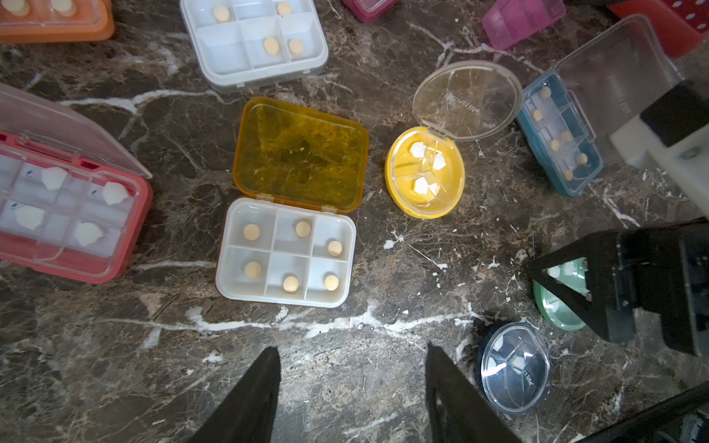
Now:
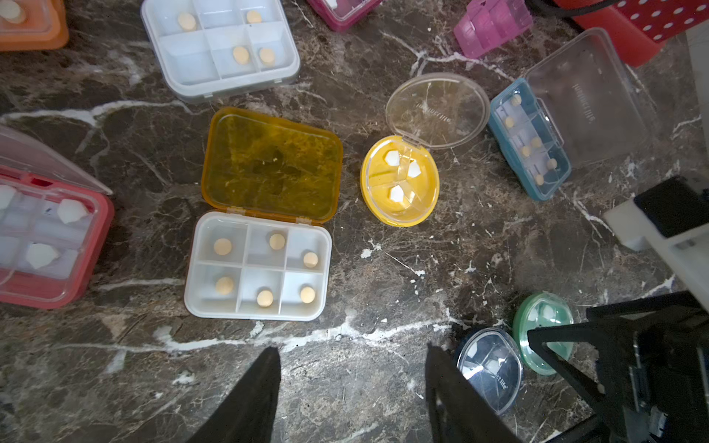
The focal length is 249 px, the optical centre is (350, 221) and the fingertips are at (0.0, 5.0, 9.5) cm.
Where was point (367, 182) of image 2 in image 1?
[392, 173]
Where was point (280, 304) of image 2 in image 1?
[305, 290]
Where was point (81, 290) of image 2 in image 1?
[122, 268]
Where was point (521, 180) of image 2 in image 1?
[549, 175]
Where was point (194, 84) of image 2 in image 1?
[227, 74]
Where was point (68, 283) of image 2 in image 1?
[112, 260]
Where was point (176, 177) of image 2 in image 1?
[209, 164]
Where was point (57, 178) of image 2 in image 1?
[102, 162]
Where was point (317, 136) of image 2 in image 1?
[343, 126]
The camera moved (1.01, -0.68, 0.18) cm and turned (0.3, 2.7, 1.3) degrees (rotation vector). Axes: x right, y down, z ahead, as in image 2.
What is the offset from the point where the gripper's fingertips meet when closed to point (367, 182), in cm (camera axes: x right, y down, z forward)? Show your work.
In image 1: (392, 173)
Lens distortion: small
Without the rotation = (392, 173) rotated by (-0.3, -2.7, -1.3) degrees = (379, 174)
Parallax in x = 379 - 367 = 12 px
Pixels from centre = 379 - 350 = 29 px
Depth = (focal length * move right - pixels from centre * move ahead) / parallax = (249 * 1.01 - 29 * 0.18) / 12 = (251.49 - 5.22) / 12 = 246.27 / 12 = 20.5 cm
Right of the camera ≈ 1.4 cm
Down from the camera ≈ -3.0 cm
Offset = (right, down, depth) - fingertips = (1.4, -3.0, 20.5) - (0.0, 5.0, 9.5) = (1.4, -8.0, 11.0) cm
If I closed now, would that point be between the fingertips? no
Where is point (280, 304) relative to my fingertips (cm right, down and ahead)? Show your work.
In image 1: (305, 290)
Lens distortion: small
Without the rotation = (305, 290) rotated by (-0.3, -2.7, -1.3) degrees = (294, 293)
Parallax in x = 294 - 280 = 14 px
Pixels from centre = 294 - 350 = -56 px
Depth = (focal length * move right - pixels from centre * move ahead) / parallax = (249 * 1.01 - (-56) * 0.18) / 14 = (251.49 - (-10.08)) / 14 = 261.57 / 14 = 18.7 cm
Right of the camera ≈ -5.3 cm
Down from the camera ≈ 5.8 cm
Offset = (right, down, depth) - fingertips = (-5.3, 5.8, 18.7) - (0.0, 5.0, 9.5) = (-5.3, 0.8, 9.2) cm
If I closed now, would that point be between the fingertips? no
